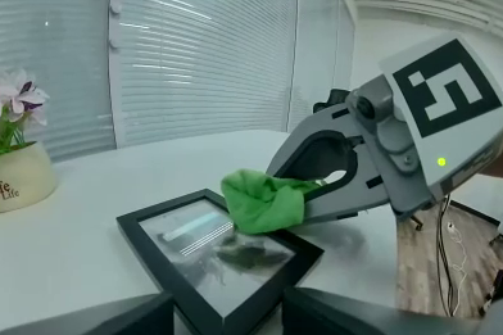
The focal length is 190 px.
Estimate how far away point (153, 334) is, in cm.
6.6
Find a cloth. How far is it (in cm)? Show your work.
Pixel: (262, 202)
Opposite edges: (225, 198), (306, 211)
Span in pixels = sqrt((306 - 225)^2 + (211 - 198)^2) = 82 px
Physical span: about 6.6 cm
Distance = focal length * physical span / span in pixels = 190 * 6.6 / 82 = 15.3 cm
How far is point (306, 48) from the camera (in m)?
1.04
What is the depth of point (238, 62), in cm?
69.5
